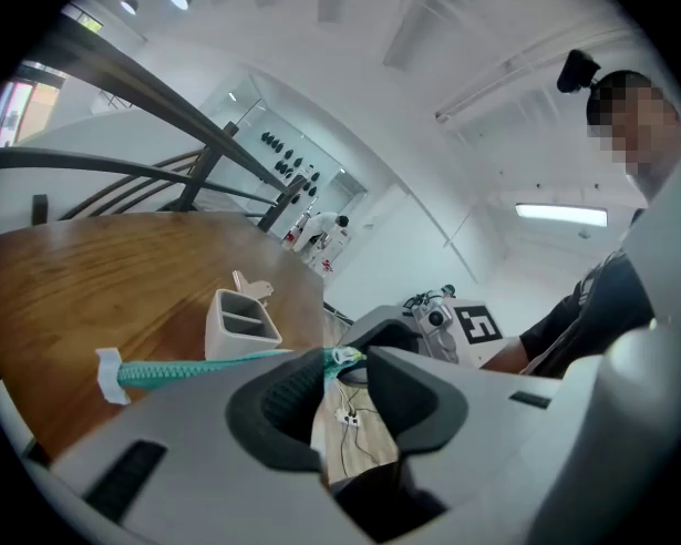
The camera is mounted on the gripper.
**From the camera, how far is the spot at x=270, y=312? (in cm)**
About 40.6 cm.

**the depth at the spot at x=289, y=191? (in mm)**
About 1862 mm.

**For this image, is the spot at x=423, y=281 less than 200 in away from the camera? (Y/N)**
Y.

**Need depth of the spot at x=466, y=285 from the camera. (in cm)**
About 284.8 cm.

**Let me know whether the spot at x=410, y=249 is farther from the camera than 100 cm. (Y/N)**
Y.

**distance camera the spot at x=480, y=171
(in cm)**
About 213.2 cm.

